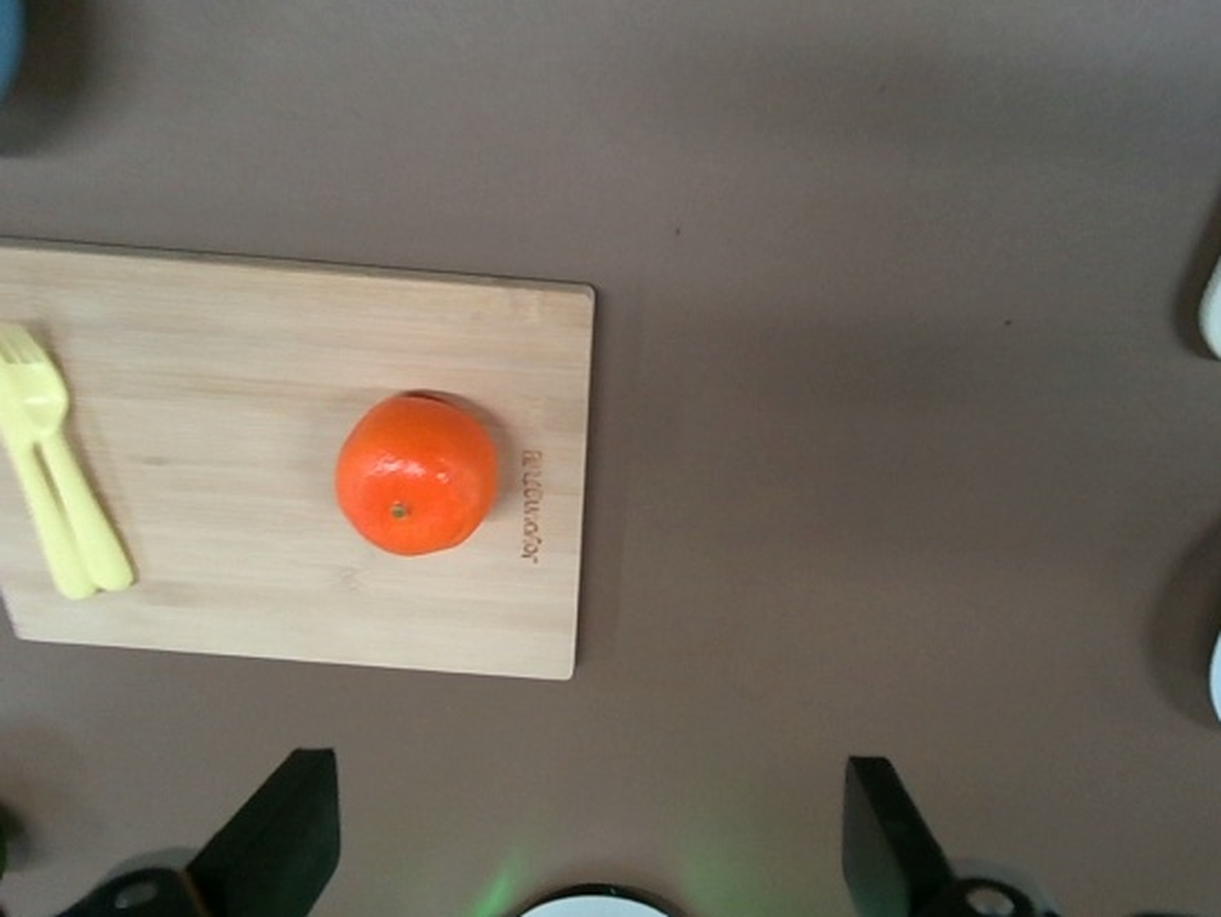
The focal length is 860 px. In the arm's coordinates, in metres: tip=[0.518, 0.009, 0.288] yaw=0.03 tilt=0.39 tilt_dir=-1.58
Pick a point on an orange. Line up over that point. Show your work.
Orange: at (418, 471)
Going straight down, the gripper lands at: (629, 335)
Offset right in the picture ≈ -0.094 m
Offset up in the picture ≈ -0.040 m
Picture right, in the arm's axes = (cos(yaw), sin(yaw)) = (cos(0.03), sin(0.03)) = (1.000, 0.030)
Picture up, in the arm's axes = (-sin(yaw), cos(yaw)) = (-0.030, 1.000)
Move = offset right × picture right + offset up × picture up = -0.094 × (1.000, 0.030) + (-0.040) × (-0.030, 1.000) = (-0.093, -0.043) m
Goal = tip + move = (0.518, 0.009) + (-0.093, -0.043) = (0.425, -0.034) m
Length of the move = √((-0.093)² + (-0.043)²) = 0.102 m
Lined up before moving (within 0.02 m)? 0.102 ≥ 0.02, so no
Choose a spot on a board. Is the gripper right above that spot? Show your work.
Board: at (216, 456)
Going straight down, the gripper lands at: (629, 335)
Offset right in the picture ≈ -0.216 m
Offset up in the picture ≈ -0.057 m
Picture right, in the arm's axes = (cos(yaw), sin(yaw)) = (cos(0.03), sin(0.03)) = (1.000, 0.030)
Picture up, in the arm's axes = (-sin(yaw), cos(yaw)) = (-0.030, 1.000)
Move = offset right × picture right + offset up × picture up = -0.216 × (1.000, 0.030) + (-0.057) × (-0.030, 1.000) = (-0.214, -0.063) m
Goal = tip + move = (0.518, 0.009) + (-0.214, -0.063) = (0.304, -0.054) m
Length of the move = √((-0.214)² + (-0.063)²) = 0.223 m
Lined up (within 0.02 m)? 0.223 ≥ 0.02, so no
